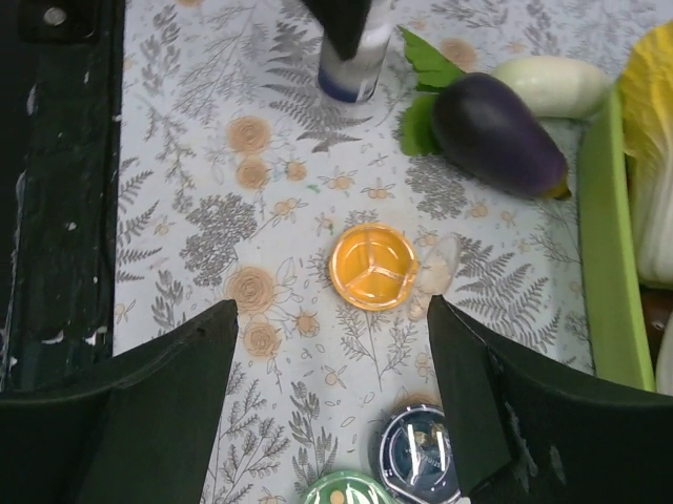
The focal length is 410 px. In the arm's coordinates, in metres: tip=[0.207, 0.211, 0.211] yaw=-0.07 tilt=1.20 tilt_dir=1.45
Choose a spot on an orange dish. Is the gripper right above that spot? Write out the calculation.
Orange dish: at (374, 267)
Spot straight below the gripper: (308, 355)
Offset right in the image ≈ 0.055 m
Offset up in the image ≈ 0.075 m
Image right, in the arm's axes = (cos(yaw), sin(yaw)) = (cos(-0.07), sin(-0.07)) = (0.998, -0.070)
Image up, in the arm's axes = (-sin(yaw), cos(yaw)) = (0.070, 0.998)
Move = offset right · image right + offset up · image up = 0.055 · (0.998, -0.070) + 0.075 · (0.070, 0.998) = (0.060, 0.071) m
New position = tip + move = (0.207, 0.211) + (0.060, 0.071) = (0.267, 0.282) m
Distance to move = √(0.060² + 0.071²) = 0.093 m
Lined up (within 0.02 m)? 0.093 ≥ 0.02, so no
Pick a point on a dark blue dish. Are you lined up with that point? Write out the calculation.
Dark blue dish: at (421, 454)
Spot straight below the gripper: (308, 355)
Offset right in the image ≈ 0.084 m
Offset up in the image ≈ -0.071 m
Image right, in the arm's axes = (cos(yaw), sin(yaw)) = (cos(-0.07), sin(-0.07)) = (0.998, -0.070)
Image up, in the arm's axes = (-sin(yaw), cos(yaw)) = (0.070, 0.998)
Move = offset right · image right + offset up · image up = 0.084 · (0.998, -0.070) + (-0.071) · (0.070, 0.998) = (0.079, -0.077) m
New position = tip + move = (0.207, 0.211) + (0.079, -0.077) = (0.286, 0.134) m
Distance to move = √(0.079² + (-0.077)²) = 0.110 m
Lined up (within 0.02 m)? 0.110 ≥ 0.02, so no
